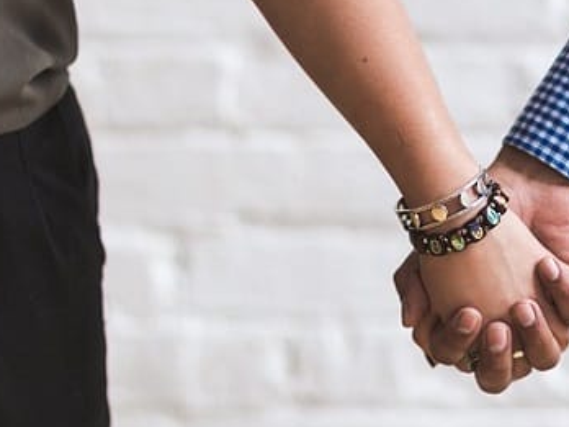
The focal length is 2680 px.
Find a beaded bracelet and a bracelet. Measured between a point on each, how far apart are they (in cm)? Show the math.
Beaded bracelet: at (465, 229), depth ≈ 171.9 cm
Bracelet: at (445, 205), depth ≈ 170.8 cm
Offset across the image ≈ 2.0 cm
Depth offset = 171.9 - 170.8 = 1.1 cm
Total distance = sqrt(offset across the image^2 + depth offset^2) = sqrt(2.0^2 + 1.1^2) = 2.3 cm
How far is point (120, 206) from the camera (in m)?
2.27
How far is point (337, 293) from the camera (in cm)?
227.6
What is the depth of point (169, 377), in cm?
229.2
